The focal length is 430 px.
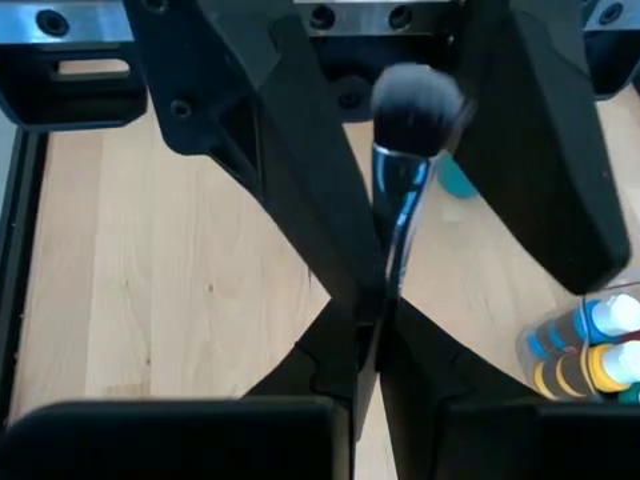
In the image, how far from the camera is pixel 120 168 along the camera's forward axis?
414 millimetres

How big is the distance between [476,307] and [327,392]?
378mm

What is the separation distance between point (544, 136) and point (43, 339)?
0.384m

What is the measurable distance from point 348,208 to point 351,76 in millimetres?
72

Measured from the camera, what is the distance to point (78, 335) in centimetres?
34.7

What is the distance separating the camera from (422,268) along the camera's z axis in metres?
0.414

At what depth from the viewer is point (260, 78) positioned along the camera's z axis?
6.9 cm

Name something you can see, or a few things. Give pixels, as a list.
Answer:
- brush (408, 147)

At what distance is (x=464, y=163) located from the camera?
4.14 inches

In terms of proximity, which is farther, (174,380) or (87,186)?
(87,186)

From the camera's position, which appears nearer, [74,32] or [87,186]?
[74,32]

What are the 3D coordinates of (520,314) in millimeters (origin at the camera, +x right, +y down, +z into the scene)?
(192, 71, 410)

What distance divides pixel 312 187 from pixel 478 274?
0.391 meters

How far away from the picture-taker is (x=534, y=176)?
0.076m

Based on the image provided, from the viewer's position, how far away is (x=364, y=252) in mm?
64

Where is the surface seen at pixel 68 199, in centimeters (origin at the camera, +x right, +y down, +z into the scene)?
(-22.7, -3.7, 39.4)

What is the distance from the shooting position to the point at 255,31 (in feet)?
0.238

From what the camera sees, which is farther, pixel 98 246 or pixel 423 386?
pixel 98 246
